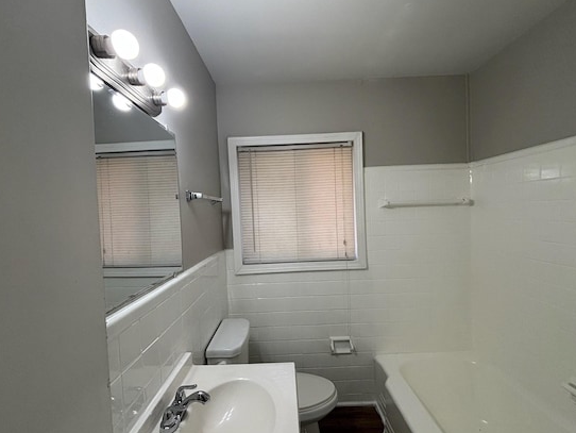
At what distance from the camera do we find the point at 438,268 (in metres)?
2.26

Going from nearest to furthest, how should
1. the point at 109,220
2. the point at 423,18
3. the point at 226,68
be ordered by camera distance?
the point at 109,220
the point at 423,18
the point at 226,68

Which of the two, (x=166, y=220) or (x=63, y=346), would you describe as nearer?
(x=63, y=346)

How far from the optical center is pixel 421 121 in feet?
7.46

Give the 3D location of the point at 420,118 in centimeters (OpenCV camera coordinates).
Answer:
(99, -73, 227)

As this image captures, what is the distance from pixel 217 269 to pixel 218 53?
53.6 inches

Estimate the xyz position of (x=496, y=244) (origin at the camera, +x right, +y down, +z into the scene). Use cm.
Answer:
(139, 19, 201)

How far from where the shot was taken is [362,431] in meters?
2.01

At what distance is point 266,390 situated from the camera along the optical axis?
113cm

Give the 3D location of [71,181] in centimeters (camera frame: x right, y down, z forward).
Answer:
(-33, -5, 45)

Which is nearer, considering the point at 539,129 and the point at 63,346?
the point at 63,346

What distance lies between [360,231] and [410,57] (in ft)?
3.97

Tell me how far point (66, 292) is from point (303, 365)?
7.05 ft

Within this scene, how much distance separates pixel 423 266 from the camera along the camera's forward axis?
226 cm

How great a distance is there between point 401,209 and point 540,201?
2.65ft

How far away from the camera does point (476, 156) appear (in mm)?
2199

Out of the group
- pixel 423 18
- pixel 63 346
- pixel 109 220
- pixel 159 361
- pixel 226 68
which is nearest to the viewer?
pixel 63 346

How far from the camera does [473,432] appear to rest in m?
1.85

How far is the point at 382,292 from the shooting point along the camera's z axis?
2259 mm

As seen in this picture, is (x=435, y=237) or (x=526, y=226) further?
(x=435, y=237)

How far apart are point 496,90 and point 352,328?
1903 mm

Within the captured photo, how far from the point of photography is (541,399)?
167 cm

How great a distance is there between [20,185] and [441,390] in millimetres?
2582
